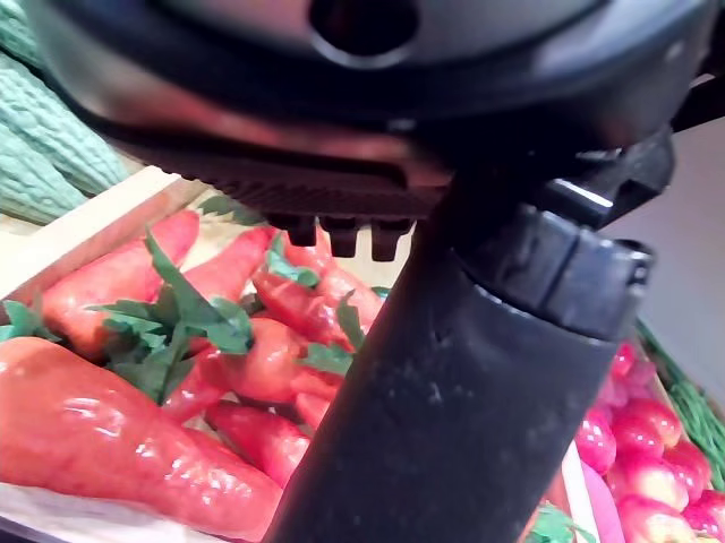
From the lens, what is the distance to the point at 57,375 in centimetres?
10.5

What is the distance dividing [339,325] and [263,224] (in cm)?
12.8

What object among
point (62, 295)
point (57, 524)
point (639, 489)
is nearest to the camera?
point (57, 524)

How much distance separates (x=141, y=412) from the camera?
0.117 m

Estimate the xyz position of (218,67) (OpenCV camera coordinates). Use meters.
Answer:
(-0.019, -0.026, 0.040)

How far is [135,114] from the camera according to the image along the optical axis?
0.046 meters

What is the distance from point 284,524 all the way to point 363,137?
5.7 centimetres

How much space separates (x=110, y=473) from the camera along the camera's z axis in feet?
0.346

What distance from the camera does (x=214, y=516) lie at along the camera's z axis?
0.122 metres

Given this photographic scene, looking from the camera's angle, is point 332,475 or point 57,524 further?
point 57,524

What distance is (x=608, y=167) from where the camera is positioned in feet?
0.151

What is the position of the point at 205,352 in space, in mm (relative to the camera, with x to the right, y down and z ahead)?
(-77, 28, 151)

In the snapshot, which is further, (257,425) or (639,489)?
(639,489)

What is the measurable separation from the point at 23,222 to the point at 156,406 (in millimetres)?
145

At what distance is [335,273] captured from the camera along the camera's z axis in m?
0.241

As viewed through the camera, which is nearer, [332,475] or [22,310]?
[332,475]

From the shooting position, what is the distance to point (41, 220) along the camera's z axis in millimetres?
184

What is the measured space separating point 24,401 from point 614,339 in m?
0.143

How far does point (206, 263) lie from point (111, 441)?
125 mm

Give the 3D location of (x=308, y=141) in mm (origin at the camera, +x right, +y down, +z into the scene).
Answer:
(-10, -21, 48)

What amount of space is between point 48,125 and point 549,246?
0.271 m

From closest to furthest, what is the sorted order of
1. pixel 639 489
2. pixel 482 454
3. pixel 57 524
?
pixel 482 454, pixel 57 524, pixel 639 489

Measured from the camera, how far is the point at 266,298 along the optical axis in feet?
0.638
